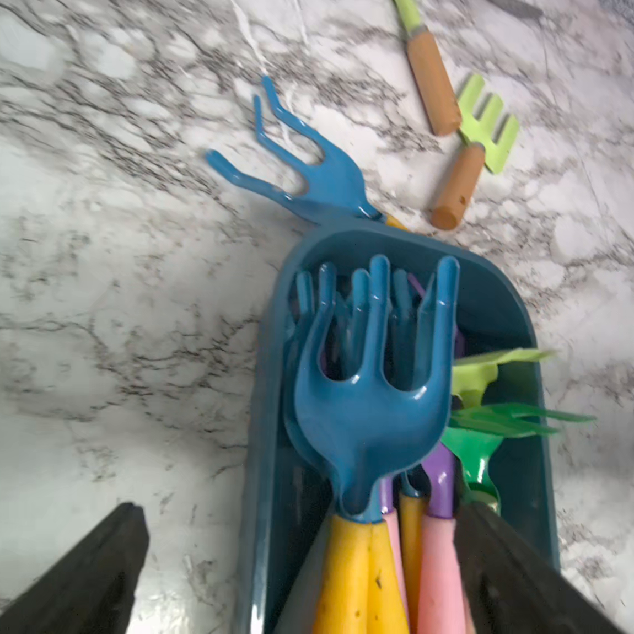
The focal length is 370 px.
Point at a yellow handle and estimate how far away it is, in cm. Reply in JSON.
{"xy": [347, 563], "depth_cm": 13.6}
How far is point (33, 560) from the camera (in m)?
0.156
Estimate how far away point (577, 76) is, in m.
0.433
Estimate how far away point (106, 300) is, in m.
0.187
